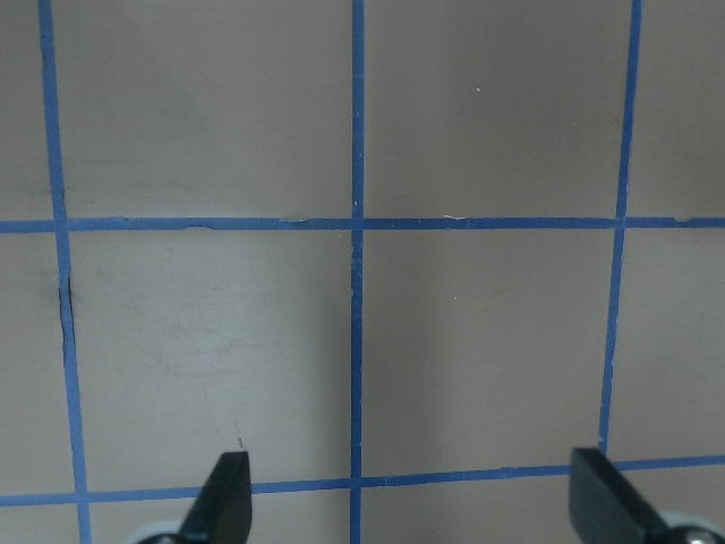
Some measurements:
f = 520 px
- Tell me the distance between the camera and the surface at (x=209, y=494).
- About 4.8 in
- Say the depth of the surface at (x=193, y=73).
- About 16.5 in
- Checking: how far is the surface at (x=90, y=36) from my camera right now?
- About 16.0 in
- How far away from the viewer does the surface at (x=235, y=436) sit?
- About 18.3 in
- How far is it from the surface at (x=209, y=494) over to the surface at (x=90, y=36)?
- About 16.2 in
